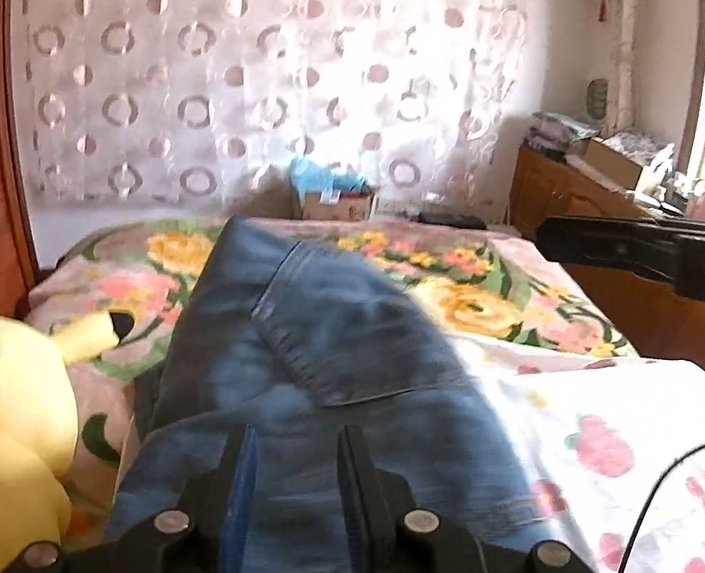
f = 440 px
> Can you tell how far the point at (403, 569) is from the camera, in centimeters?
6.5 centimeters
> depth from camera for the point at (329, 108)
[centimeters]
180.0 centimeters
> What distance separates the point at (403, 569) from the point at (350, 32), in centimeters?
193.5 centimeters
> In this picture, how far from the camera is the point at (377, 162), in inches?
77.0 inches
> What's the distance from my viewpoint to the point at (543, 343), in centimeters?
94.5 centimeters
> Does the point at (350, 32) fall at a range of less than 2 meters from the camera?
yes
